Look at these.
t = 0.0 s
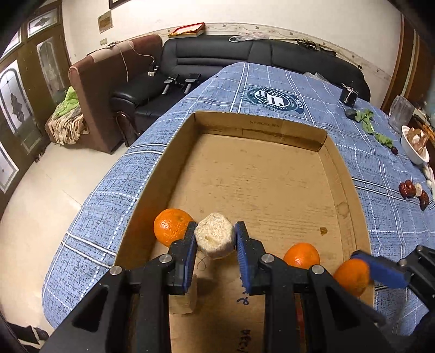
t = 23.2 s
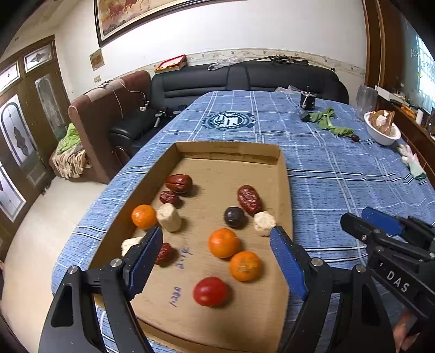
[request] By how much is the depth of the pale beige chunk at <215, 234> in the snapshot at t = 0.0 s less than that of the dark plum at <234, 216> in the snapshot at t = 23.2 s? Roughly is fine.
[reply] 10 centimeters
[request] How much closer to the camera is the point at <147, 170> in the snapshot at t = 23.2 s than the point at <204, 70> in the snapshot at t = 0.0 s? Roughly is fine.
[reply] 81 centimeters
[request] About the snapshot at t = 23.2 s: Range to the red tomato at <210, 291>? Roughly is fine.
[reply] 13 centimeters
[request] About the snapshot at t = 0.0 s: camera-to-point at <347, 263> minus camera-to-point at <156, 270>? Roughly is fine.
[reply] 3 centimeters
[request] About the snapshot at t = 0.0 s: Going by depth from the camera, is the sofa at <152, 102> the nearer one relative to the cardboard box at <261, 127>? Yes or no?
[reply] no
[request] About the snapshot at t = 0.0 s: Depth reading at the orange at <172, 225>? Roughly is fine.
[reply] 12 centimeters
